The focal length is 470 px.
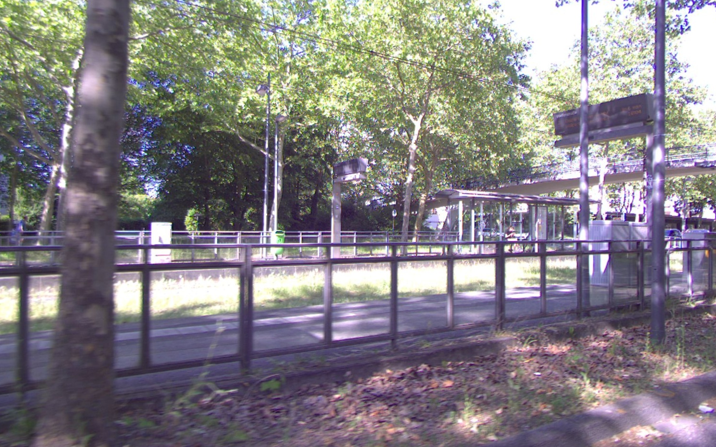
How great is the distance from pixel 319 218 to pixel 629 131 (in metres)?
43.8

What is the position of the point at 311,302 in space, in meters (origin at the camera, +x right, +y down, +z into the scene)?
(-0.82, 1.32, 8.17)

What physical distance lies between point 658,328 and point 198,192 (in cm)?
3307

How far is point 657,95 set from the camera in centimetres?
549

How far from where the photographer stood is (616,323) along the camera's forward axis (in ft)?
19.8

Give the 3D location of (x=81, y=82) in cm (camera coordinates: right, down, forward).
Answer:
(-146, -72, 245)

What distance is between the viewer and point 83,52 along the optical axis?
8.07 feet

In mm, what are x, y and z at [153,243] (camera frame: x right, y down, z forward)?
(-1413, 136, 3213)

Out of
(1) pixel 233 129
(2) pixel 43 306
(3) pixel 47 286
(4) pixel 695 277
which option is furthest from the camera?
(1) pixel 233 129

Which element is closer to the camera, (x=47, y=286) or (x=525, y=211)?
(x=47, y=286)

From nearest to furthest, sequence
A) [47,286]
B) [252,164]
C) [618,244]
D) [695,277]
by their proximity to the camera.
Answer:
[618,244] → [695,277] → [47,286] → [252,164]

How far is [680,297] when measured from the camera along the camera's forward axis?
24.0ft

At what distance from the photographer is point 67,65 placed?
245 centimetres

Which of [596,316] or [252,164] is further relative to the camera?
[252,164]

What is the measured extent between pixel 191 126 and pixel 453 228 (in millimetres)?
24578

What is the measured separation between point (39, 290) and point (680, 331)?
11.2m

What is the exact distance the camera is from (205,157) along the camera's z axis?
122 feet

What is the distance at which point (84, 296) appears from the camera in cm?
791

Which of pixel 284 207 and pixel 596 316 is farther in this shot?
pixel 284 207

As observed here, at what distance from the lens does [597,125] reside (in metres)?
8.27

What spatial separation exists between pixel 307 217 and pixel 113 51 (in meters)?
40.0

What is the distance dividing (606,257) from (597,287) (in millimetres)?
494

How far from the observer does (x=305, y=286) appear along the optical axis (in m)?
9.81
